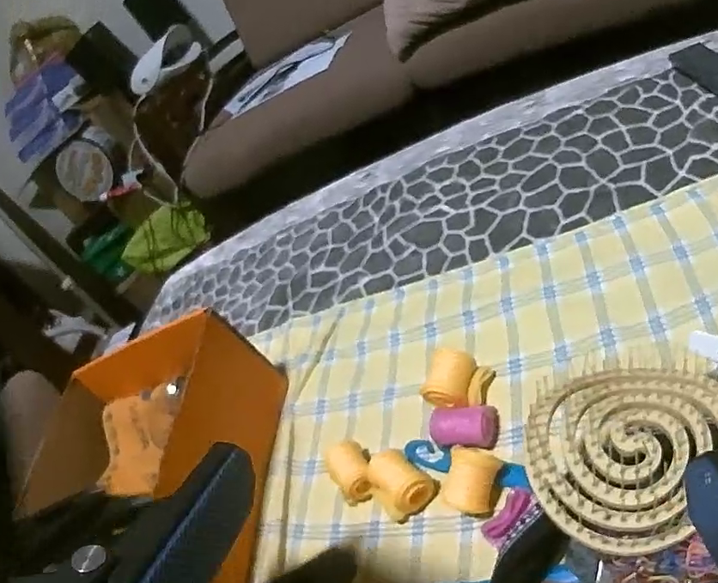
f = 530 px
[INFO] the spot at pixel (x=504, y=533) distance to camera: 22.1 cm
[INFO] estimated depth of the spot at pixel (x=54, y=57): 158.7 cm
[INFO] 3D distance between the spot at pixel (x=504, y=533) and the spot at pixel (x=54, y=57): 207.2 cm
[INFO] nearer of the spot at pixel (x=39, y=373) and the spot at pixel (x=134, y=221): The spot at pixel (x=39, y=373)
[INFO] the spot at pixel (x=441, y=243) z-depth: 42.9 cm
[INFO] the spot at pixel (x=566, y=146) vs the spot at pixel (x=678, y=293) farther: The spot at pixel (x=566, y=146)
[INFO] distance from the spot at pixel (x=441, y=243) to the spot at pixel (x=134, y=221): 132.8 cm
